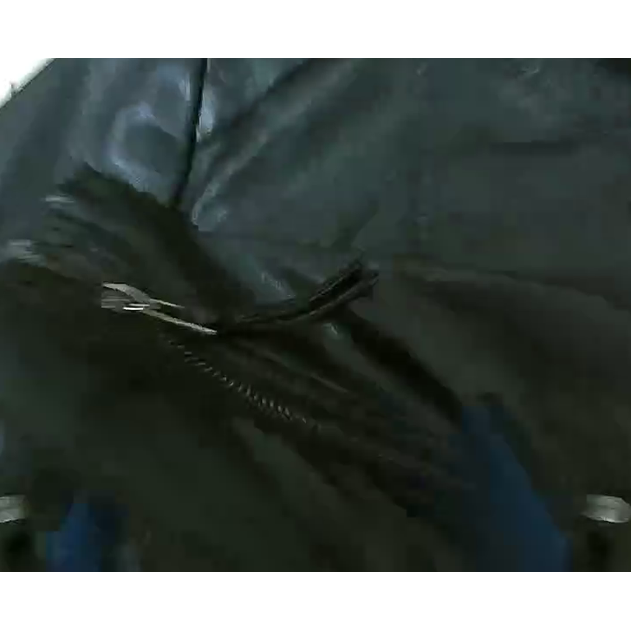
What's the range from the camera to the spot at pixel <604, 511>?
8 centimeters.
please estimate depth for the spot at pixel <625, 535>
7 centimeters.
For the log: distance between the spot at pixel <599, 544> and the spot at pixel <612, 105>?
14 centimeters.
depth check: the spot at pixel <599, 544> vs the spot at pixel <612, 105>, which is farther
The spot at pixel <612, 105>.
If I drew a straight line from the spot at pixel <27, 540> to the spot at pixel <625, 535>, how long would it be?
10 centimeters.
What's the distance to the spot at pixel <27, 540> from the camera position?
7 centimeters.
